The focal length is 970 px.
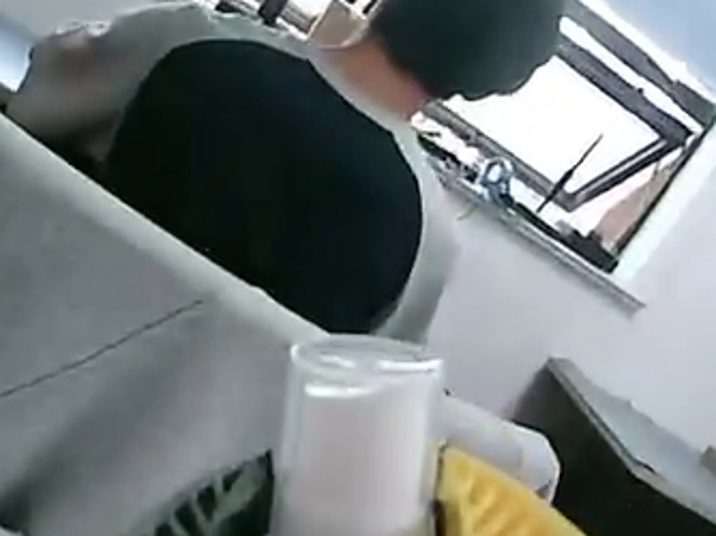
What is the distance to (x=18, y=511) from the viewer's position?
54.6cm

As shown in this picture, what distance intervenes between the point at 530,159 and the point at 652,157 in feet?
1.04

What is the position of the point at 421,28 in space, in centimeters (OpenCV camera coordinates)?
(5.9, -22.4, 90.6)

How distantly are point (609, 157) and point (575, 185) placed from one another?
10.9cm

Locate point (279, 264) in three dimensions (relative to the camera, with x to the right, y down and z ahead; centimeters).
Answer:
(-6.9, -0.3, 85.4)

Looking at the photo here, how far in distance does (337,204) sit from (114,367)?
36.6 cm

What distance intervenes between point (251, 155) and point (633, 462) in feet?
4.47

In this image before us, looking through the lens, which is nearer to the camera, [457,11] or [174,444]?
[174,444]

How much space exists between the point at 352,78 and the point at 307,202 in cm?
14.4

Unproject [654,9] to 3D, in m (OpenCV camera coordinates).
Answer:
(0.660, -0.574, 2.145)

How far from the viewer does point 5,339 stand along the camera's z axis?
513 mm

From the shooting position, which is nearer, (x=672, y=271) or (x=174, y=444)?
(x=174, y=444)

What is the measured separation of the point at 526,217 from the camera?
2407 millimetres

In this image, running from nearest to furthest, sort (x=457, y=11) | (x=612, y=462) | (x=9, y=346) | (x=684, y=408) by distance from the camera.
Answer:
(x=9, y=346), (x=457, y=11), (x=612, y=462), (x=684, y=408)

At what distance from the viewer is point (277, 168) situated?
0.85 m

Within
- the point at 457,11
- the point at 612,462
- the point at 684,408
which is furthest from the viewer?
the point at 684,408

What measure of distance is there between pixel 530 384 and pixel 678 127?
2.466 feet

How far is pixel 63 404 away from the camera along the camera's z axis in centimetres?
52.5

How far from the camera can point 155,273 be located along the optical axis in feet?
1.70

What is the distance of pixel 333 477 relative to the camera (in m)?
0.11

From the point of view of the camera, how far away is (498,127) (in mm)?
2349

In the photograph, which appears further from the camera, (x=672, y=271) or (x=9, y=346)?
(x=672, y=271)

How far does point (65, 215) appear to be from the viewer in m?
0.51
